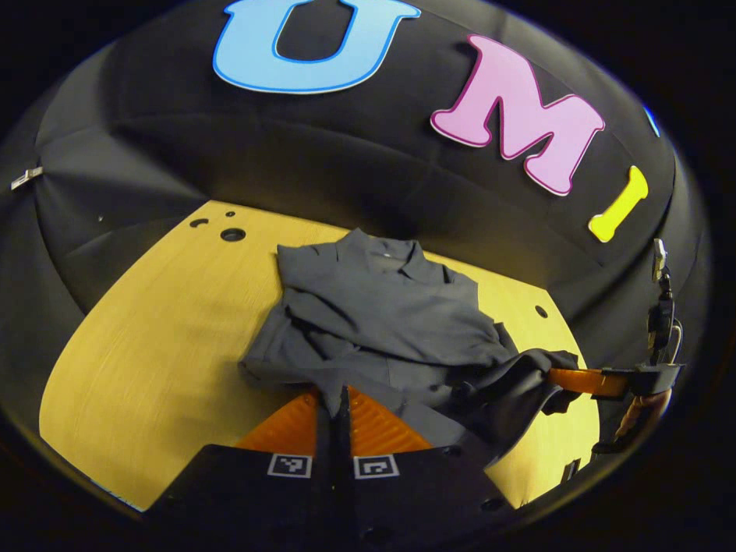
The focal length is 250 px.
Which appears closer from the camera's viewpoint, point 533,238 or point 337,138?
point 337,138

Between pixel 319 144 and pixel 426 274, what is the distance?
0.38 metres

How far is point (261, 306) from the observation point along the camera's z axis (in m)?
0.35

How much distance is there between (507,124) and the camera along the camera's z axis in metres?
0.31

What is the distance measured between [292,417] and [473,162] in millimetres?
493

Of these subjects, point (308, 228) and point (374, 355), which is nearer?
point (374, 355)

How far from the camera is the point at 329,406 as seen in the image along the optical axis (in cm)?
11.0

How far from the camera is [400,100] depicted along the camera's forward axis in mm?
308

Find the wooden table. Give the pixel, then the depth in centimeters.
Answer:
(149,368), 20.4 centimeters

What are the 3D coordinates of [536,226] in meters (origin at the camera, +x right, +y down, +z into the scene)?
(0.421, -0.139, 0.506)

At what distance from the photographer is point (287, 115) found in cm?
33.1

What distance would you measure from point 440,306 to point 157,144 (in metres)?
0.70

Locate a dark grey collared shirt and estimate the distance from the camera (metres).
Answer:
[383,321], 0.335 metres

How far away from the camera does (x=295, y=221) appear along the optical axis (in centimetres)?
54.6

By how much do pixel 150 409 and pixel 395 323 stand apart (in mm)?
354

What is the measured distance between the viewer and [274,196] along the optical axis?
0.50 metres

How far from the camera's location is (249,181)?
1.503 ft

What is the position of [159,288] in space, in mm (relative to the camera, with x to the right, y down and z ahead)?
(-337, 21, 302)

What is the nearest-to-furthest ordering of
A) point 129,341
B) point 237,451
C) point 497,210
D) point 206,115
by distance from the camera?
point 237,451
point 129,341
point 206,115
point 497,210
